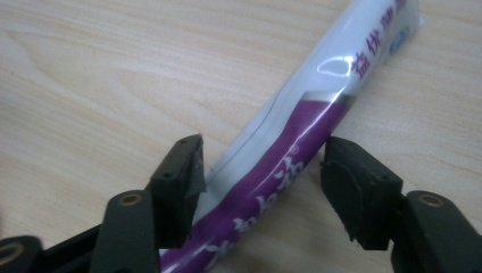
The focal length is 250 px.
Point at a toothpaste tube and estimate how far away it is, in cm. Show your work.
Location: (279, 143)
Endpoints: (260, 111), (313, 155)
Span in the image = √((313 - 260)² + (155 - 111)²) = 69 px
True span ≈ 2.7 cm
Distance = focal length · true span / span in the image = 250 · 2.7 / 69 = 9.8 cm
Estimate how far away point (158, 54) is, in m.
0.144
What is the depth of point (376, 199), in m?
0.066
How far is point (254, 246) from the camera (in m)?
0.123
